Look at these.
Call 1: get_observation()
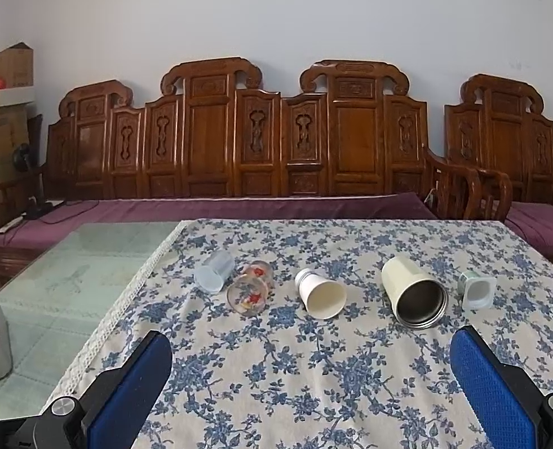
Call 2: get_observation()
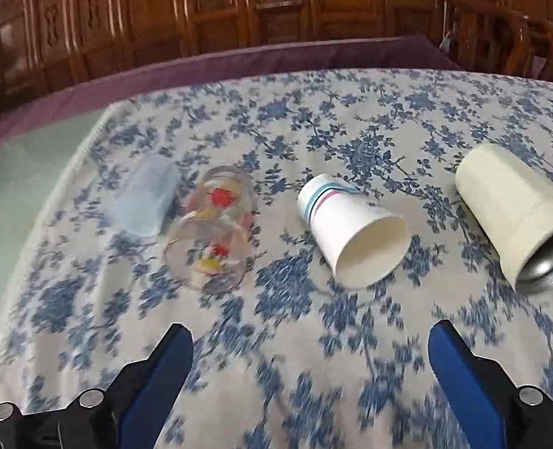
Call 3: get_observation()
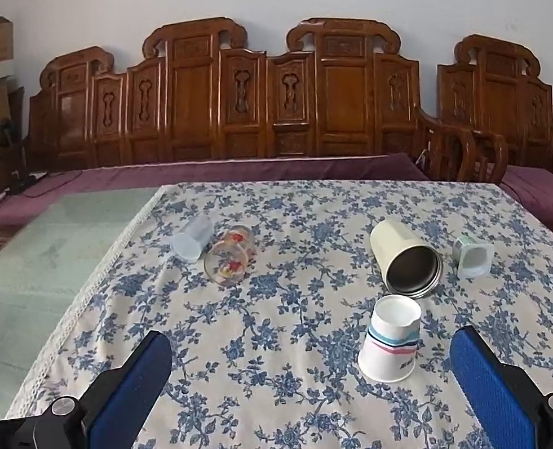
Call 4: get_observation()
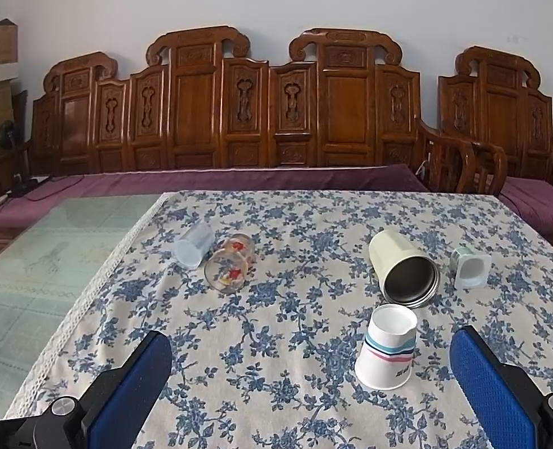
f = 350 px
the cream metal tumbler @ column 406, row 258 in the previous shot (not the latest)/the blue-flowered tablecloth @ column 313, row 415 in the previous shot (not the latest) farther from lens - The cream metal tumbler.
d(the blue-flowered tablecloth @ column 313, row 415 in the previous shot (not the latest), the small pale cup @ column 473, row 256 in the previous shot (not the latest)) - 37 cm.
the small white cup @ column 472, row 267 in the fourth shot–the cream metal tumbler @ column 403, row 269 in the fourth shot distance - 13 cm.
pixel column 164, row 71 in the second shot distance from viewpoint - 105 cm.
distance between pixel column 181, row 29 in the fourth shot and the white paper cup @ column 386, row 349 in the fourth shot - 170 cm.
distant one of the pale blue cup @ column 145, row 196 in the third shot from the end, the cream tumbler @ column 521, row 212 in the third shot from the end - The pale blue cup.
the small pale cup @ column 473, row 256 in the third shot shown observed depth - 51 cm.
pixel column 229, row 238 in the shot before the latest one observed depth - 56 cm.
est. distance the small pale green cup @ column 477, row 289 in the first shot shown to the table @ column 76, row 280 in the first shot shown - 85 cm.
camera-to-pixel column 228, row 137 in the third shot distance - 155 cm.
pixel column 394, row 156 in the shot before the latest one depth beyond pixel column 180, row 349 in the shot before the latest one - 104 cm.
